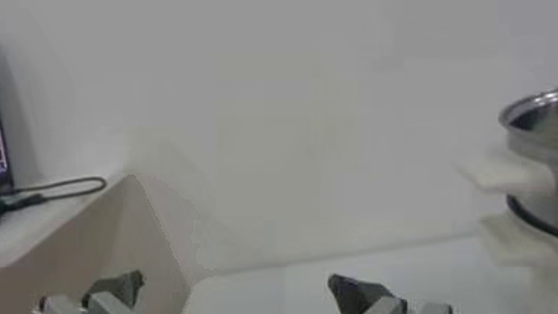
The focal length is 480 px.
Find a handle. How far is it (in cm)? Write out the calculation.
Location: (517, 248)
Endpoints: (502, 264), (529, 229)
Size in the image = √((529 − 502)² + (264 − 229)²) = 44 px
Real size ≈ 3.4 cm
Distance = focal length × real size ÷ size in the image = 480 × 3.4 ÷ 44 = 37.1 cm
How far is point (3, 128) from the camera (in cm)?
74.2
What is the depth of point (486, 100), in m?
0.657
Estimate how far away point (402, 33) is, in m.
0.657
